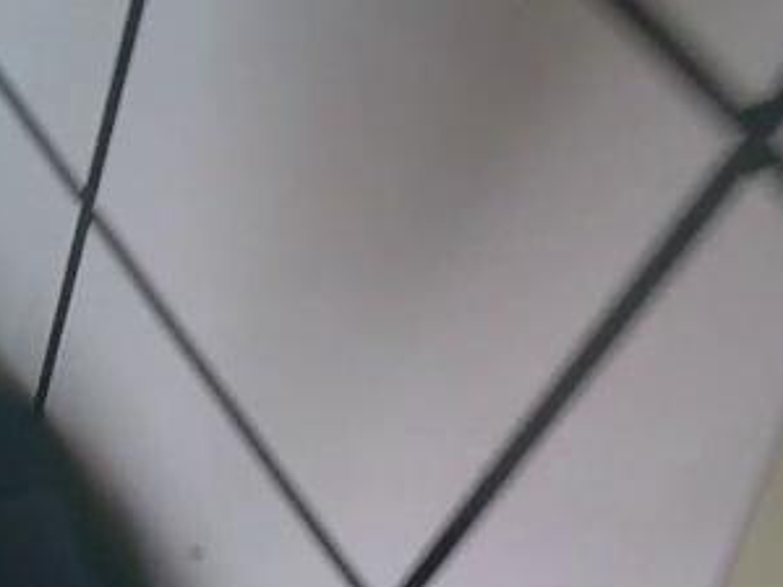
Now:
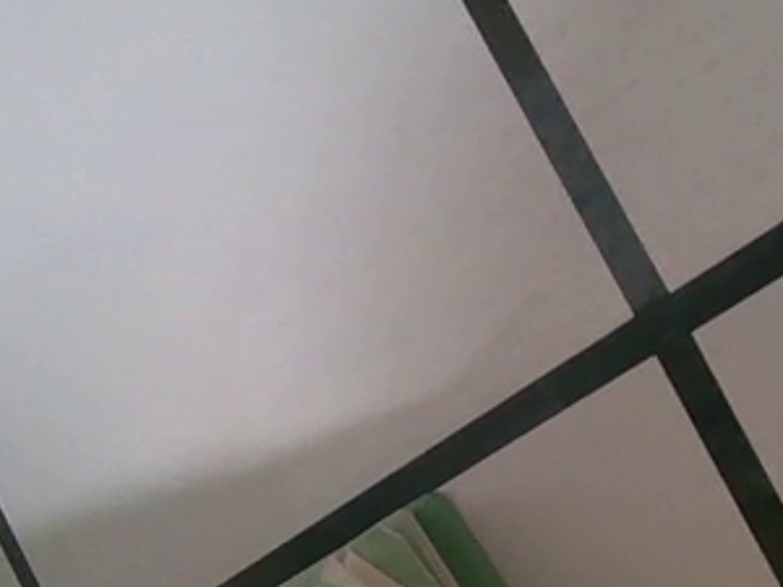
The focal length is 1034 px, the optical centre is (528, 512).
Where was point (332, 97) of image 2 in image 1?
[458, 54]
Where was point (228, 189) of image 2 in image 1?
[400, 161]
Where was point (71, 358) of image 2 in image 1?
[319, 345]
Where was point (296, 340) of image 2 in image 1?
[476, 266]
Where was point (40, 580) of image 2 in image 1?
[334, 539]
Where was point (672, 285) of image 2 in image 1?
[755, 101]
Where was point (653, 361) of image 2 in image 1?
[757, 174]
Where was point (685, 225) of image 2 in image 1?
[753, 45]
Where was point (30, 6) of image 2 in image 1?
[235, 76]
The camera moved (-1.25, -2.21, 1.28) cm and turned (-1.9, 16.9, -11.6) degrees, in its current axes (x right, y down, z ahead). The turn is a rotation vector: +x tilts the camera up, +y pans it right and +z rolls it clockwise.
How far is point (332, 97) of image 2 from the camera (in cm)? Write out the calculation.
In image 1: (458, 54)
Lens distortion: small
Without the rotation = (458, 54) rotated by (1.9, -16.9, 11.6) degrees = (242, -50)
Parallax in y = -50 − 97 = -147 px
Pixels from centre = -50 − 512 = -562 px
Depth = (focal length × move down − pixels from centre × move ahead) / parallax = (1034 × (-2.21) − (-562) × 1.28) / (-147) = (-2285.14 − (-719.36)) / (-147) = -1565.78 / (-147) = 10.7 cm
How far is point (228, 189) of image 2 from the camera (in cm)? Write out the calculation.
In image 1: (400, 161)
Lens distortion: small
Without the rotation = (400, 161) rotated by (1.9, -16.9, 11.6) degrees = (154, 41)
Parallax in y = 41 − 189 = -148 px
Pixels from centre = 41 − 512 = -471 px
Depth = (focal length × move down − pixels from centre × move ahead) / parallax = (1034 × (-2.21) − (-471) × 1.28) / (-148) = (-2285.14 − (-602.88)) / (-148) = -1682.26 / (-148) = 11.4 cm
